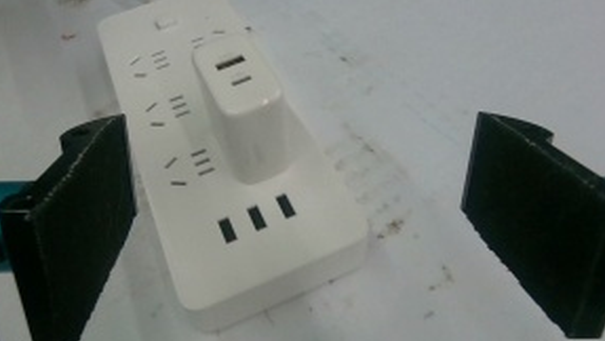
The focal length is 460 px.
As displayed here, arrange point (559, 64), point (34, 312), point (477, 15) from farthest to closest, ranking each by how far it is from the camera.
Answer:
1. point (477, 15)
2. point (559, 64)
3. point (34, 312)

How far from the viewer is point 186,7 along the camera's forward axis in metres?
0.295

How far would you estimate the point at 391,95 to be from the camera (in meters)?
0.281

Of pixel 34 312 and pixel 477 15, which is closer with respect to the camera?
pixel 34 312

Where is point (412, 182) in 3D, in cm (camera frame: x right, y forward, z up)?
(5.7, 24.5, -0.6)

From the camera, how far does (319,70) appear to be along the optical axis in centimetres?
29.7

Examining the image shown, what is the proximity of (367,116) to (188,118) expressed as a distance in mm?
104

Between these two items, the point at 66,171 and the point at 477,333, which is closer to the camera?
the point at 66,171

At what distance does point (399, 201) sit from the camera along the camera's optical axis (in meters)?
0.239

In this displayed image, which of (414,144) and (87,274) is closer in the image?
(87,274)

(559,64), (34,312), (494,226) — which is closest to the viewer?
(34,312)

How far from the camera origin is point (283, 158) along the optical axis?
8.25 inches

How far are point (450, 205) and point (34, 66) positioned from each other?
0.963ft

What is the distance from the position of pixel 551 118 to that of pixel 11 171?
313mm

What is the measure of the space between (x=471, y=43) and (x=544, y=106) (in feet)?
0.210

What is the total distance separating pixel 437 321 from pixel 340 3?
23.3 centimetres

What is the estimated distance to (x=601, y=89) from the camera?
0.277 meters

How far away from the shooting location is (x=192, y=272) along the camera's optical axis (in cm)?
18.8

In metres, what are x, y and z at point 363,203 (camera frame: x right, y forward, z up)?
(0.031, 0.239, -0.017)

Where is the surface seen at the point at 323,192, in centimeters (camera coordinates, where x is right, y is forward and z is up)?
(0.9, 20.8, -1.0)

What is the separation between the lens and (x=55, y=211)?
0.075 metres

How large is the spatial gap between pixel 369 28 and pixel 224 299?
21.7 centimetres

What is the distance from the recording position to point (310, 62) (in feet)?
0.990
